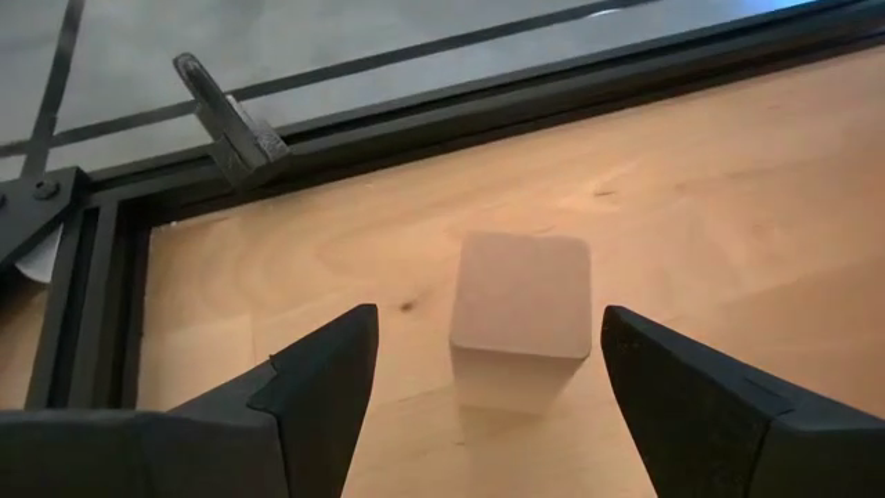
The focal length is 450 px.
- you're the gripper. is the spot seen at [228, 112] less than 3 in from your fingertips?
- no
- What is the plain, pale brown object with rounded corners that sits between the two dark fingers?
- a tan block
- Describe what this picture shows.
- Two dark gripper fingers are open on either side of a tan block on a light wooden surface, with a black frame running along the edge.
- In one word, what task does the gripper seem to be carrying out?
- Grasping
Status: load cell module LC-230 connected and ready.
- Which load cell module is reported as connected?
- LC-230
